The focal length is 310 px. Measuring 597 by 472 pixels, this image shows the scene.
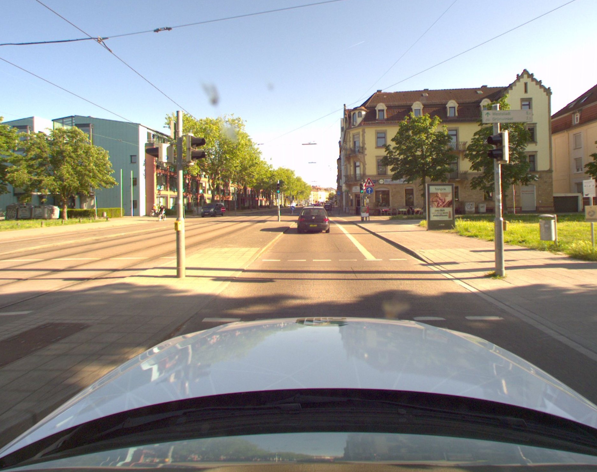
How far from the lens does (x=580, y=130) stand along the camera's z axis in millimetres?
38110

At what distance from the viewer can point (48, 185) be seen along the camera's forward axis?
2766cm

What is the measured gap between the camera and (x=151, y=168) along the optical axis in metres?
46.2

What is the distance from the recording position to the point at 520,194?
118ft

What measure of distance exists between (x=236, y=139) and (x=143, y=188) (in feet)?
50.4

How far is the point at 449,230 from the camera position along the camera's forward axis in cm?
1451

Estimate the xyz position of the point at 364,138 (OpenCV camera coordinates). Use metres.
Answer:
(8.58, -12.44, 38.42)

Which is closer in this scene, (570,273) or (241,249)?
(570,273)

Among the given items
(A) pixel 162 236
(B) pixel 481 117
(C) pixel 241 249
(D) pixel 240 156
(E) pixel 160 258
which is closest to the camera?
(B) pixel 481 117

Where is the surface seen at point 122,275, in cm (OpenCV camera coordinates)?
(-388, 82, 731)

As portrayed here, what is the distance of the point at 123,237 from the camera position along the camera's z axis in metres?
16.3

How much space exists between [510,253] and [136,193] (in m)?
47.7

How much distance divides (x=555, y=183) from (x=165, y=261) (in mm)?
55805

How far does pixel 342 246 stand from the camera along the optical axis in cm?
1132

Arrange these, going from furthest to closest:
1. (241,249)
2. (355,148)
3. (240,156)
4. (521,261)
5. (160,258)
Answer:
(240,156) → (355,148) → (241,249) → (160,258) → (521,261)

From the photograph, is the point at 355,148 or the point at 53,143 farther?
the point at 355,148

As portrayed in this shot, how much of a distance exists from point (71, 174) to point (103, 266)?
87.8 feet

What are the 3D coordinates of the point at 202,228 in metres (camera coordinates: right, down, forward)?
(-6.14, -0.53, 20.63)

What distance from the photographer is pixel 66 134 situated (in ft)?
101

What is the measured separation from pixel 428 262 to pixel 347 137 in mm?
38683

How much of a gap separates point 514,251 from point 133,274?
32.3 ft

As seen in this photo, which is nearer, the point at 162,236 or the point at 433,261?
the point at 433,261

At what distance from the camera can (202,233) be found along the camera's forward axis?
17.6m
